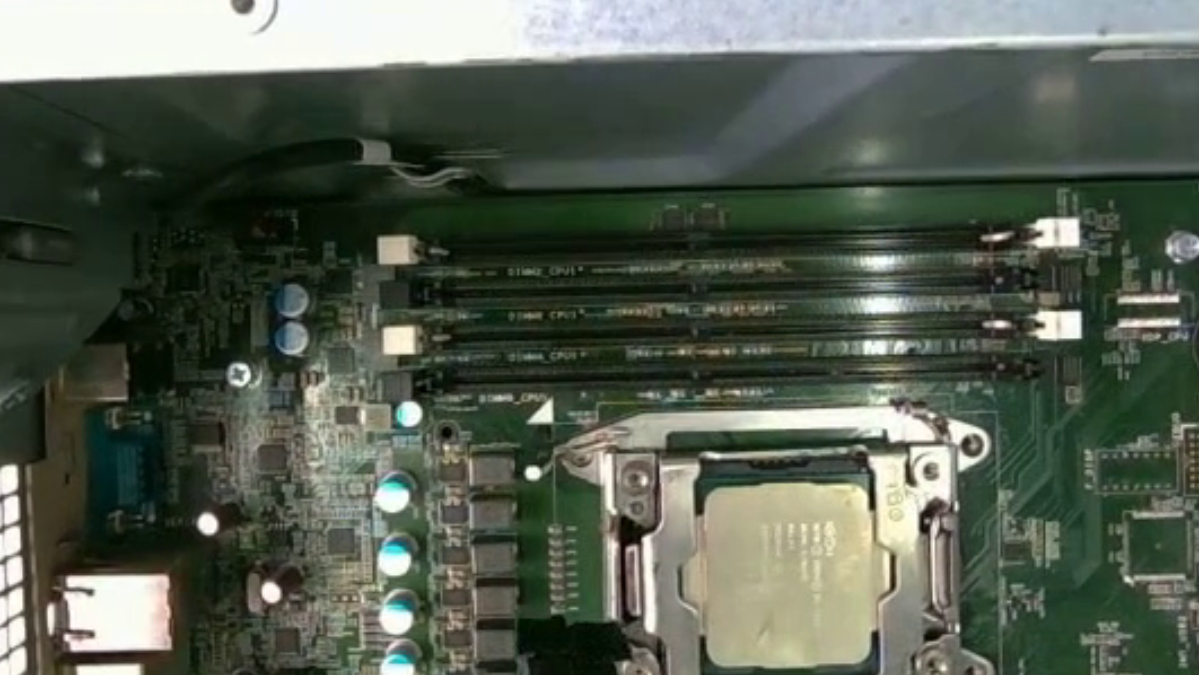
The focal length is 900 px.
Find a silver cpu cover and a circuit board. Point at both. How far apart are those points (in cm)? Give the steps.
Silver cpu cover: at (818, 563), depth ≈ 20.7 cm
Circuit board: at (452, 337), depth ≈ 21.4 cm
Difference across the image ≈ 10.0 cm
Depth difference = 21.4 - 20.7 = 0.7 cm
Straight-line distance = sqrt(difference across the image^2 + depth difference^2) = sqrt(10.0^2 + 0.7^2) = 10.0 cm
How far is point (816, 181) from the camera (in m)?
0.205
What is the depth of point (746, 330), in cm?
21.4
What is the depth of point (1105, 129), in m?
0.158
